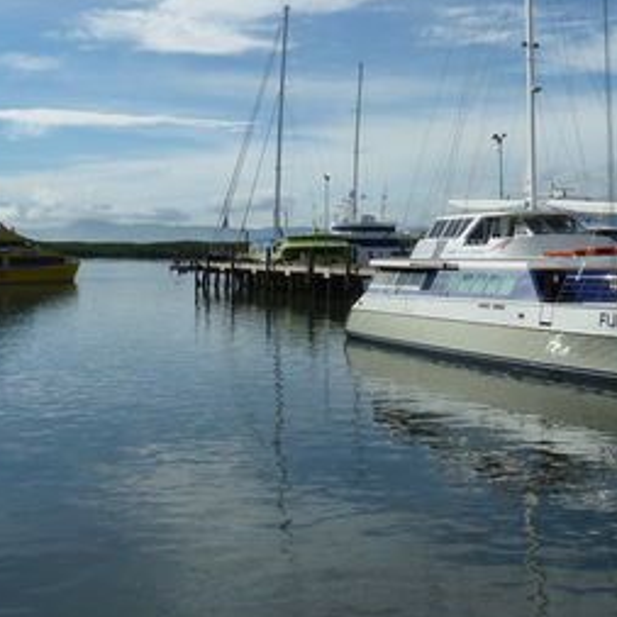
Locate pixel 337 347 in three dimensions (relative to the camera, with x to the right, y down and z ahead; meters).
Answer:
(1.17, 1.48, 37.23)

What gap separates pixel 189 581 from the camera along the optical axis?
36.3ft

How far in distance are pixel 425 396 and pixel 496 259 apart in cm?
578

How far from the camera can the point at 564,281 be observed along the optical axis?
1000 inches

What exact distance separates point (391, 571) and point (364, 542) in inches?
47.9

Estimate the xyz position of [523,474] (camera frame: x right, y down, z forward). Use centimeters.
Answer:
(356, 272, 1587)

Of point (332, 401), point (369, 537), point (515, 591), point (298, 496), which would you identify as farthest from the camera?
point (332, 401)

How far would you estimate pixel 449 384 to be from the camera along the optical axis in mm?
25882

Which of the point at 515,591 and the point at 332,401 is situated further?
the point at 332,401

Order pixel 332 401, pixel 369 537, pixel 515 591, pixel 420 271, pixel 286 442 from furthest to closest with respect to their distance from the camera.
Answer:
pixel 420 271, pixel 332 401, pixel 286 442, pixel 369 537, pixel 515 591

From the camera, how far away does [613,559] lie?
11505 mm

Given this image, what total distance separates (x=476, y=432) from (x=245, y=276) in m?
55.8

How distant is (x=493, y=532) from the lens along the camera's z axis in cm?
1263

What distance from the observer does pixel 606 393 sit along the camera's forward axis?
2311 centimetres

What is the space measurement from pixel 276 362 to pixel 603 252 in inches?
482

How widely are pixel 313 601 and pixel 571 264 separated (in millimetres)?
16831

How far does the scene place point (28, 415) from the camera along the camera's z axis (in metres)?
22.7

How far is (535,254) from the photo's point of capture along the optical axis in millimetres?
26923

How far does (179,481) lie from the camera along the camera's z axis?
16004 millimetres

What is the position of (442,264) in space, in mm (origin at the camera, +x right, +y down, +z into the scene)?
(4328, -1424, 30195)

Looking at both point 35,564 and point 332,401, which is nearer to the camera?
point 35,564

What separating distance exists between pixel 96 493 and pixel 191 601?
5.25 metres

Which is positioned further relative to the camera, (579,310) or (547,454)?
(579,310)
